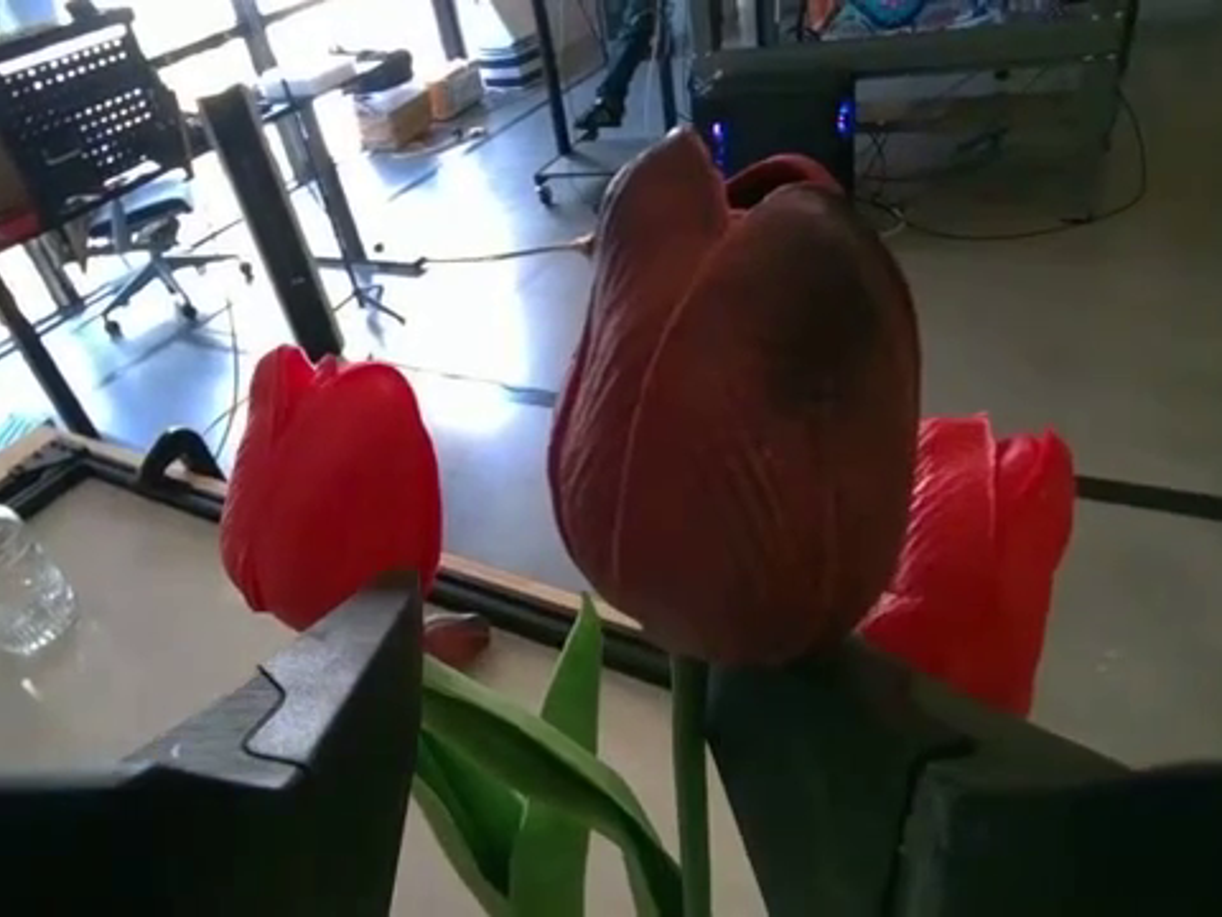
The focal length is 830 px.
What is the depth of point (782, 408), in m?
0.071
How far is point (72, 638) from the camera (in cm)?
61.5
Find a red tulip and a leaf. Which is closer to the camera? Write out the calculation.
Red tulip: at (729, 457), depth ≈ 7.2 cm
Leaf: at (548, 852), depth ≈ 13.7 cm
Depths: 7.2 < 13.7
Closer: red tulip
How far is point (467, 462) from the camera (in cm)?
221.2
